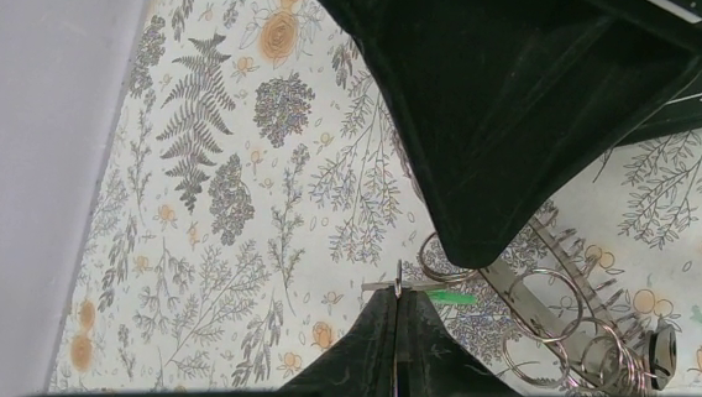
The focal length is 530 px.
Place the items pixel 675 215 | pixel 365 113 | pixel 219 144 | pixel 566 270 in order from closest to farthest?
pixel 675 215, pixel 566 270, pixel 365 113, pixel 219 144

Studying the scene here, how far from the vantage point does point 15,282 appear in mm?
586

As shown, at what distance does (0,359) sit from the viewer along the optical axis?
60.2 cm

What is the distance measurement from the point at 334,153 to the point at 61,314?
1.324 feet

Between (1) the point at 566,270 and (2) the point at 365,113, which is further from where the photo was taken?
(2) the point at 365,113

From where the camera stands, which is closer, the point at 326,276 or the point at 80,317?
the point at 326,276

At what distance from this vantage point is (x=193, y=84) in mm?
501

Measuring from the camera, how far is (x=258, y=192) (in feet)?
1.447

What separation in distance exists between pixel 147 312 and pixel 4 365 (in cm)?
22.0

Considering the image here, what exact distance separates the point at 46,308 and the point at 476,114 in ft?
2.090

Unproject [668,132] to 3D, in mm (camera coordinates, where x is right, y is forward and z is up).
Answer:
(160, 253, 34)

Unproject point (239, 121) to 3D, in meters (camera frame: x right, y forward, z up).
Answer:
(-0.091, 0.461, 0.063)

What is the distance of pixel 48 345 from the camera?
61.9cm

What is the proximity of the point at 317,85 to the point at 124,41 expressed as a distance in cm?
26.7

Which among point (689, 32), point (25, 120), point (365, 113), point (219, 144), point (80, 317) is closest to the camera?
point (689, 32)

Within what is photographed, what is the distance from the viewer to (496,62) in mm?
102

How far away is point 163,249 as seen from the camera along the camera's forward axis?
0.507m

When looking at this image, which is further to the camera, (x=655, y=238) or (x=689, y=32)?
(x=655, y=238)

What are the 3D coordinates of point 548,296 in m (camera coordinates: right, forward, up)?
(0.115, 0.295, -0.057)

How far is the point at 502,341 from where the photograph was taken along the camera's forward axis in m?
0.309

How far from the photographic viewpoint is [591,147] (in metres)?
0.113

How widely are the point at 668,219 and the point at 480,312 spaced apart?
120 mm

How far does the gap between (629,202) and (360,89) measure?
0.200 meters
